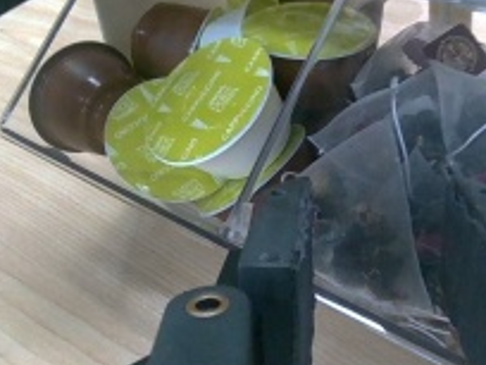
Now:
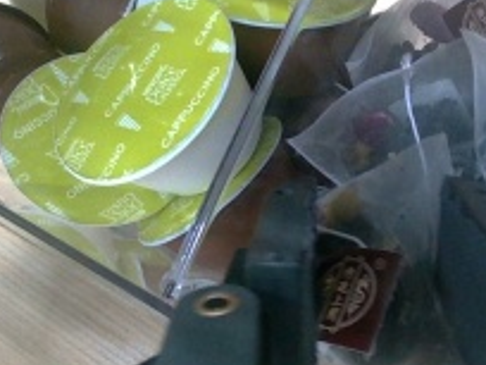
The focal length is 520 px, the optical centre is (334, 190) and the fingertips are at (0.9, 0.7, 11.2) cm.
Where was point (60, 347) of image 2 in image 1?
[133, 302]
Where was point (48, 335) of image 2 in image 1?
[124, 294]
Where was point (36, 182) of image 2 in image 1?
[130, 169]
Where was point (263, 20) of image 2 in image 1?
[292, 54]
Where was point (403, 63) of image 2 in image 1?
[392, 84]
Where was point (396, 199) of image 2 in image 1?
[383, 177]
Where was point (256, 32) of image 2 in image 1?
[287, 62]
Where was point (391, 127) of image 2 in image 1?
[383, 129]
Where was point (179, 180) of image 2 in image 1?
[232, 163]
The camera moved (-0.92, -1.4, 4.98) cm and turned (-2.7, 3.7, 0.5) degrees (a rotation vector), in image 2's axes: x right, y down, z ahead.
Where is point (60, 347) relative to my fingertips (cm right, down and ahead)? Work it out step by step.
Same point in image 1: (133, 302)
Lens distortion: small
Without the rotation = (133, 302) rotated by (2.7, -3.7, -0.5) degrees = (96, 281)
Parallax in y = 281 - 347 = -66 px
Pixels from centre = 281 - 190 = 91 px
Depth = (focal length * move down - pixels from centre * move ahead) / parallax = (520 * (-1.4) - 91 * 4.98) / (-66) = (-728 - 453.18) / (-66) = -1181.18 / (-66) = 17.9 cm
Right of the camera = (x - centre x) * depth / focal length = (60 - 334) * 17.9 / 520 = -9.4 cm
Down from the camera = (y - centre y) * depth / focal length = (347 - 190) * 17.9 / 520 = 5.4 cm
From the fingertips = (right, down, depth) - fingertips = (-9.4, 5.4, 17.9) - (0.9, 0.7, 11.2) = (-10.3, 4.7, 6.7) cm
Between the fingers? no
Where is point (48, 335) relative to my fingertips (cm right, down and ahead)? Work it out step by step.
Same point in image 1: (124, 294)
Lens distortion: small
Without the rotation = (124, 294) rotated by (2.7, -3.7, -0.5) degrees = (87, 273)
Parallax in y = 273 - 335 = -62 px
Pixels from centre = 273 - 190 = 83 px
Depth = (focal length * move down - pixels from centre * move ahead) / parallax = (520 * (-1.4) - 83 * 4.98) / (-62) = (-728 - 413.34) / (-62) = -1141.34 / (-62) = 18.4 cm
Right of the camera = (x - centre x) * depth / focal length = (48 - 334) * 18.4 / 520 = -10.1 cm
Down from the camera = (y - centre y) * depth / focal length = (335 - 190) * 18.4 / 520 = 5.1 cm
From the fingertips = (right, down, depth) - fingertips = (-10.1, 5.1, 18.4) - (0.9, 0.7, 11.2) = (-11.0, 4.4, 7.2) cm
Between the fingers? no
